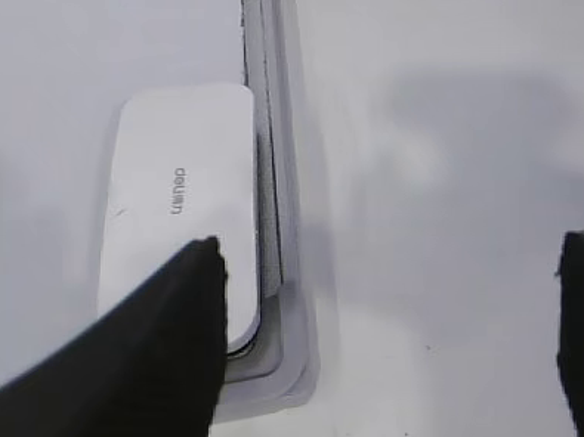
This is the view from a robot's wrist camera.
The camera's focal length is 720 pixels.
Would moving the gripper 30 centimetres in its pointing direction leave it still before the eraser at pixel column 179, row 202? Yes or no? No
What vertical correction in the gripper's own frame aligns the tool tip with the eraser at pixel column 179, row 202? Down 7.8 centimetres
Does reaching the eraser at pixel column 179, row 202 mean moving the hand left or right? Left
